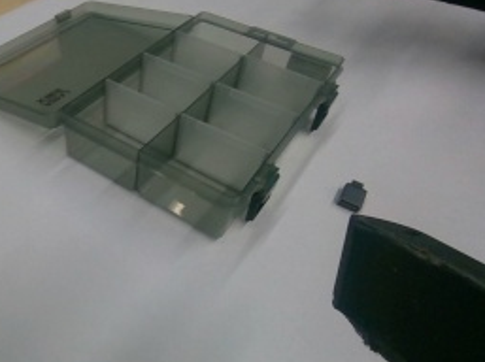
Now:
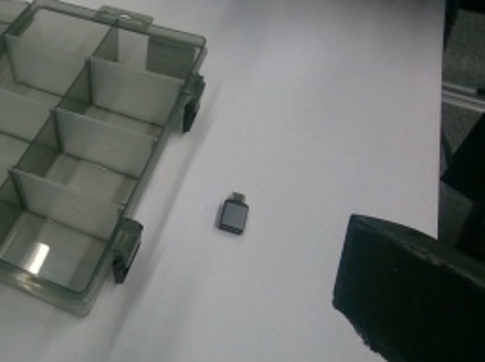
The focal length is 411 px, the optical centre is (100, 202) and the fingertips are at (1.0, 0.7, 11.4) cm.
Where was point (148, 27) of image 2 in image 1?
[292, 45]
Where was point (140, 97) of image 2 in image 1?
[282, 91]
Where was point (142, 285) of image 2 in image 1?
[266, 230]
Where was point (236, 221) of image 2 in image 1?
[355, 200]
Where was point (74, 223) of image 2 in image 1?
[213, 173]
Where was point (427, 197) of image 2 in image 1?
out of view
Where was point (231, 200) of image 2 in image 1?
[352, 184]
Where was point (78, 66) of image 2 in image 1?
[233, 60]
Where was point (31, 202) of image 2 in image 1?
[181, 150]
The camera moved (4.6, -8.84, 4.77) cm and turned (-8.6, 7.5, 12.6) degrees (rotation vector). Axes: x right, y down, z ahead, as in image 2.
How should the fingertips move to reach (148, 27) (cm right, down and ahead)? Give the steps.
Match in image 1: (292, 45)
Lens distortion: small
Without the rotation = (292, 45) rotated by (8.6, -7.5, -12.6) degrees = (196, -55)
Parallax in y = -55 − 27 = -82 px
Pixels from centre = -55 − 202 = -257 px
Depth = (focal length × move down − pixels from centre × move ahead) ÷ parallax = (411 × (-8.84) − (-257) × 4.77) ÷ (-82) = (-3633.24 − (-1225.89)) ÷ (-82) = -2407.35 ÷ (-82) = 29.4 cm
Right of the camera = (x − centre x) × depth ÷ focal length = (148 − 100) × 29.4 ÷ 411 = 3.4 cm
Down from the camera = (y − centre y) × depth ÷ focal length = (27 − 202) × 29.4 ÷ 411 = -12.5 cm
Offset = (right, down, depth) − fingertips = (3.4, -12.5, 29.4) − (1.0, 0.7, 11.4) = (2.4, -13.2, 18.0) cm
Between the fingers? no
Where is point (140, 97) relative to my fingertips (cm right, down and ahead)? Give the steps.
Match in image 1: (282, 91)
Lens distortion: small
Without the rotation = (282, 91) rotated by (8.6, -7.5, -12.6) degrees = (195, -4)
Parallax in y = -4 − 97 = -101 px
Pixels from centre = -4 − 202 = -206 px
Depth = (focal length × move down − pixels from centre × move ahead) ÷ parallax = (411 × (-8.84) − (-206) × 4.77) ÷ (-101) = (-3633.24 − (-982.62)) ÷ (-101) = -2650.62 ÷ (-101) = 26.2 cm
Right of the camera = (x − centre x) × depth ÷ focal length = (140 − 100) × 26.2 ÷ 411 = 2.5 cm
Down from the camera = (y − centre y) × depth ÷ focal length = (97 − 202) × 26.2 ÷ 411 = -6.7 cm
Offset = (right, down, depth) − fingertips = (2.5, -6.7, 26.2) − (1.0, 0.7, 11.4) = (1.5, -7.4, 14.8) cm
Between the fingers? no
